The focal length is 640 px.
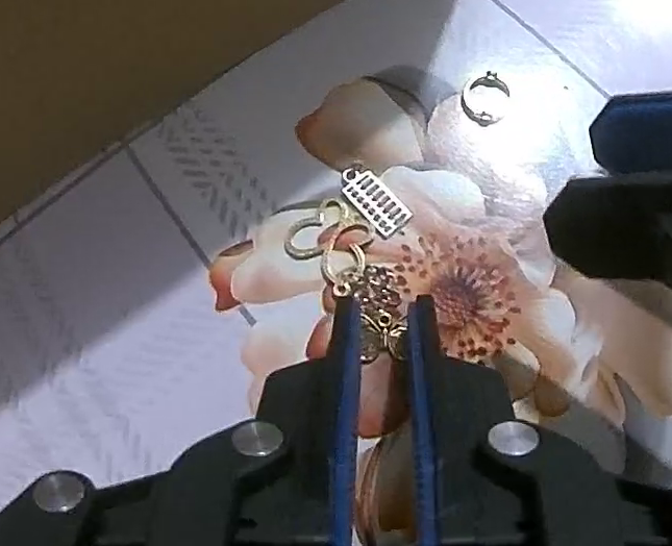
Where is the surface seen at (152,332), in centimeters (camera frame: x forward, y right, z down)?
(13.7, -4.0, 1.4)

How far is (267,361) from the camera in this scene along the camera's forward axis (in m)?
0.133

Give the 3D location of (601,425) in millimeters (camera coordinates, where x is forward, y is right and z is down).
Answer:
(123, 54, 33)

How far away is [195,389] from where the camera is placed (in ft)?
0.436

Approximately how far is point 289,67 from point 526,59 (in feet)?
0.197

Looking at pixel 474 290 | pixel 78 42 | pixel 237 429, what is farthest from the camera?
pixel 474 290

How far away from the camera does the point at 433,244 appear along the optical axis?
0.137 meters

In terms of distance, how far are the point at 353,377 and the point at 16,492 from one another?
8.8cm

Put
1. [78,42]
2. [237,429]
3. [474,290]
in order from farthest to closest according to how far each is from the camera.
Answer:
[474,290] > [78,42] > [237,429]

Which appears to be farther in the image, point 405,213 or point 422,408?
point 405,213

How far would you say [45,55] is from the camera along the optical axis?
11.1 cm

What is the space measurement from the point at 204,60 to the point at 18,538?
4.48 inches

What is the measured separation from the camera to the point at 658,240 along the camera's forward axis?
87 millimetres

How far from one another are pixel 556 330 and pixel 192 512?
87mm

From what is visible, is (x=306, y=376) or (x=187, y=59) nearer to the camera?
(x=306, y=376)

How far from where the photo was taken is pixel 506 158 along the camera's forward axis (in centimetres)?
14.1

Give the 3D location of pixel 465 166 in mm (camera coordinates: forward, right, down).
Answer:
(142, 29, -24)

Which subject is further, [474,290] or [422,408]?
[474,290]

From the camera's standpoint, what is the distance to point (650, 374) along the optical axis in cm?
12.4

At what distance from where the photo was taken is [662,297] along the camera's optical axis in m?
0.129

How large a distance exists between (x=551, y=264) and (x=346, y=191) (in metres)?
0.048

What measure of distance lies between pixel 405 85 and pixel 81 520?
120 millimetres

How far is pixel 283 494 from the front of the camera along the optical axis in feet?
0.260
